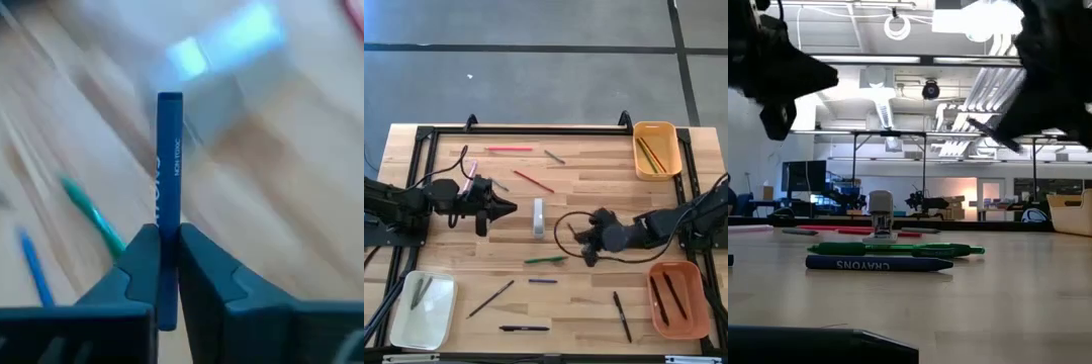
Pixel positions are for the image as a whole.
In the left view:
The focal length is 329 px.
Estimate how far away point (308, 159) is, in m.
0.214
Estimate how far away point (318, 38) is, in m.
0.251
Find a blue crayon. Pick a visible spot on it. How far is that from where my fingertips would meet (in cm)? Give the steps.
Where the fingertips would meet: at (170, 239), depth ≈ 10.9 cm
Blue crayon: at (170, 152), depth ≈ 9.3 cm
Forward = object depth - fingertip depth = 9.3 - 10.9 = -1.6 cm
Right of the fingertips ≈ -0.2 cm
Down from the fingertips ≈ -2.7 cm
Total distance = √(forward² + right² + down²) = √((-1.6)² + (-0.2)² + (-2.7)²) = 3.1 cm
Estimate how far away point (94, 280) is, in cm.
23.9
